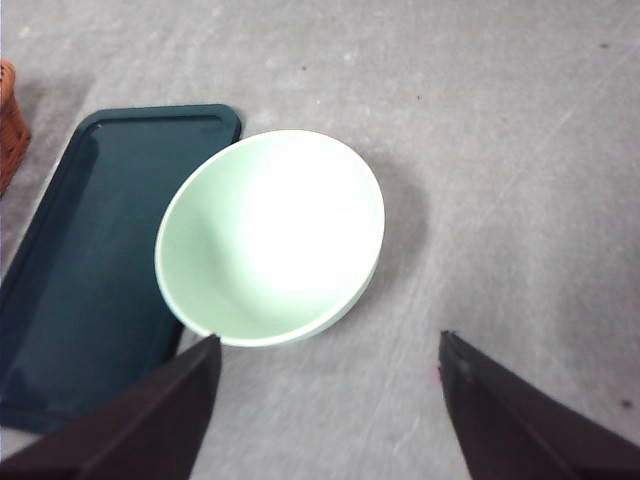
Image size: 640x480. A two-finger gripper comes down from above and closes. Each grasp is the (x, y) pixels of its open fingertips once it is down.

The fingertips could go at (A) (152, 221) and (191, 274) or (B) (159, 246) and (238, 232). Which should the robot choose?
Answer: B

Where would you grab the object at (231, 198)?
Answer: [[304, 197], [346, 141]]

